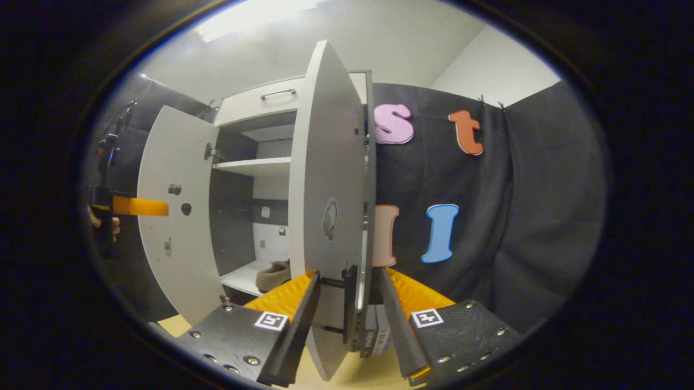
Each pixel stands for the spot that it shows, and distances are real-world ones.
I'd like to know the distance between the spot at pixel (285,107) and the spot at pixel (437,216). 29.1 in
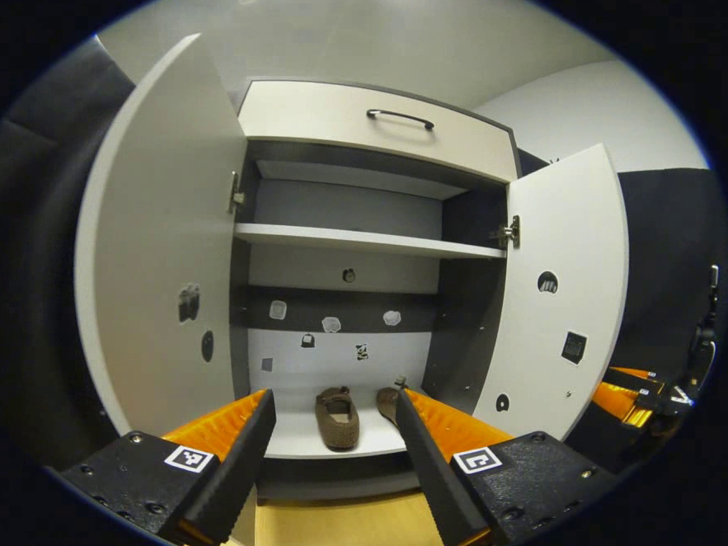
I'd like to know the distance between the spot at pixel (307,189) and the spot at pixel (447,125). 14.5 in
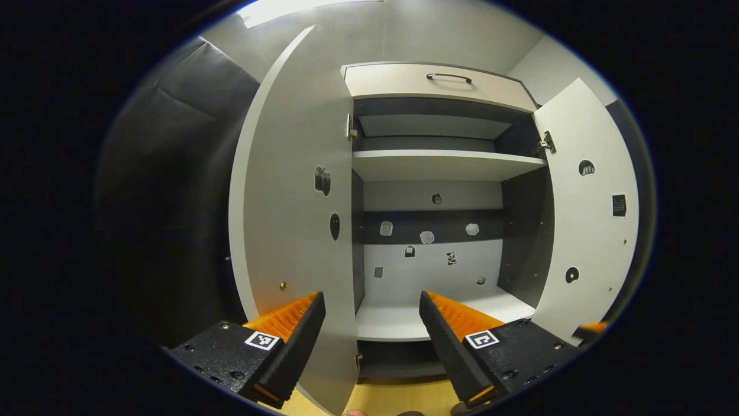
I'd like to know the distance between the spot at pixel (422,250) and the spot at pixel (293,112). 22.2 in
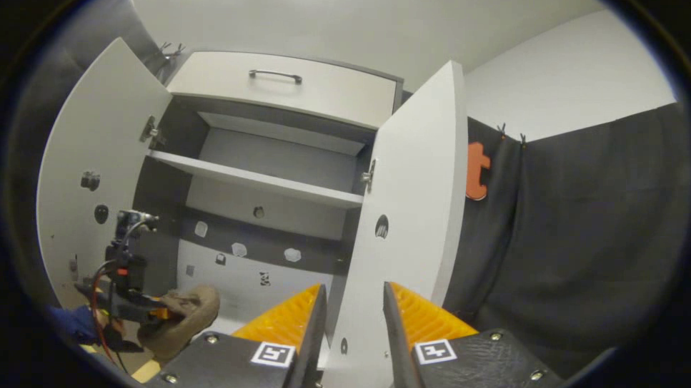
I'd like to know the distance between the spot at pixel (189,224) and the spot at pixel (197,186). 5.3 in
